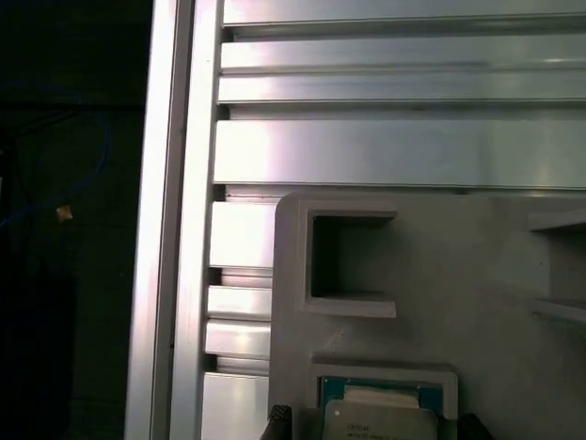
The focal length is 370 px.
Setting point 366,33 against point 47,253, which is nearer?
point 366,33

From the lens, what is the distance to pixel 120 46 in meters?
1.074

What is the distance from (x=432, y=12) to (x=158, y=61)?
0.129 m

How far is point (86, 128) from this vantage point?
1.048 m

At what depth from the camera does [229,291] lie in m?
0.169

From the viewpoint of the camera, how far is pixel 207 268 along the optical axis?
0.172m

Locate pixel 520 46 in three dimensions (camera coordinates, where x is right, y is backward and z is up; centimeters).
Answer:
(10.1, -16.5, 7.7)

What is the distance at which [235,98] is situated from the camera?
0.177 metres

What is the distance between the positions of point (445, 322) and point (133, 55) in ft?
3.850

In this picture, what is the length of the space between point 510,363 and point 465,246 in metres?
0.051

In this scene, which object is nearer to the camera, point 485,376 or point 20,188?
point 485,376

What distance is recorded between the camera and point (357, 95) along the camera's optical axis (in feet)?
0.563

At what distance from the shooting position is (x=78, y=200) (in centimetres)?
102.8

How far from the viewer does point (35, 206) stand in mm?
1036

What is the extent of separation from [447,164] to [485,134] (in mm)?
21

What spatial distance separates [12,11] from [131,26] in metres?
0.393

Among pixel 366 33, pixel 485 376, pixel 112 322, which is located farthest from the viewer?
pixel 112 322

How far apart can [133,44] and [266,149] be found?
43.85 inches

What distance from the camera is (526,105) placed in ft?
0.540

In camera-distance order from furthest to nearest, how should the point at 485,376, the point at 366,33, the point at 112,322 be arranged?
the point at 112,322, the point at 366,33, the point at 485,376

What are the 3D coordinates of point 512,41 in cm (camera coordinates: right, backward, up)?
(9.8, -16.5, 8.0)

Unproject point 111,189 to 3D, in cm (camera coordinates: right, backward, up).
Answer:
(-50.3, -102.5, 8.5)

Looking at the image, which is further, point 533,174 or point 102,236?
point 102,236
